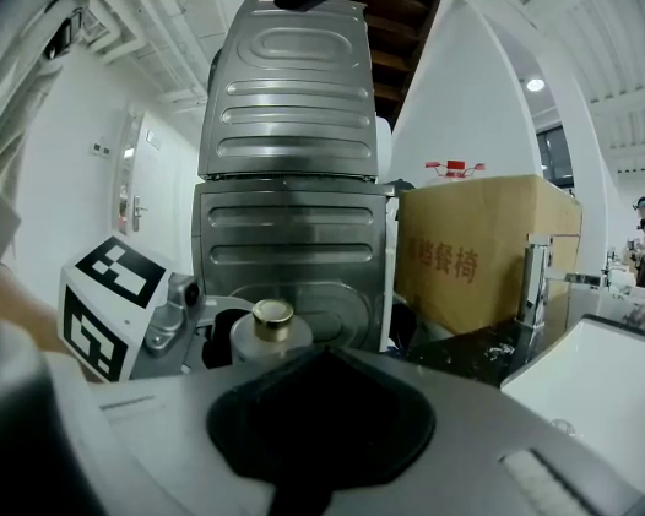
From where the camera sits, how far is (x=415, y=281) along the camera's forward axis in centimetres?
64.7

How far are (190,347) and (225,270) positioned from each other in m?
0.346

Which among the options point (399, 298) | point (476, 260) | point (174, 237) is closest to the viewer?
point (476, 260)

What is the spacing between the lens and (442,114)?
0.950 metres

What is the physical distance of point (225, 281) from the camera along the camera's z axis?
0.432 m

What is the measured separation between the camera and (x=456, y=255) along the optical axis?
17.66 inches

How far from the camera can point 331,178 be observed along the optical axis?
1.451 ft

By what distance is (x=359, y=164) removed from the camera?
43.8 cm

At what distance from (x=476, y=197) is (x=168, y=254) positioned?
2.783m

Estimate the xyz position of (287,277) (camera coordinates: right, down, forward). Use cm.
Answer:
(-8.6, 4.8, 45.2)

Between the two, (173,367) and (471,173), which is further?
(471,173)

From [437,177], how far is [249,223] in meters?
0.627

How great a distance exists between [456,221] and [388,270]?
0.241 meters

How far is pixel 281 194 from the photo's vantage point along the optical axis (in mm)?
423

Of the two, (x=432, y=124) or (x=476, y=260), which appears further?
(x=432, y=124)

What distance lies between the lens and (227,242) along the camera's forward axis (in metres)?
0.421

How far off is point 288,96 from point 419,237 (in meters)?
0.600

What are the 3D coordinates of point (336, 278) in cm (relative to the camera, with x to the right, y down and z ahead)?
(3.6, 5.3, 46.9)

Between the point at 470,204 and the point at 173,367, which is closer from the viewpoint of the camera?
the point at 173,367

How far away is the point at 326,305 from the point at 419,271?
0.374 metres

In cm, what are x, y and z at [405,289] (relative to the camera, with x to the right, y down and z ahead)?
(34.1, 13.2, 71.7)

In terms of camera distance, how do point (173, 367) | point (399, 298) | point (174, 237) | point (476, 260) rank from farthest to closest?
point (174, 237) → point (399, 298) → point (476, 260) → point (173, 367)

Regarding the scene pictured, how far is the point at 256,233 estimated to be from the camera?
0.428m
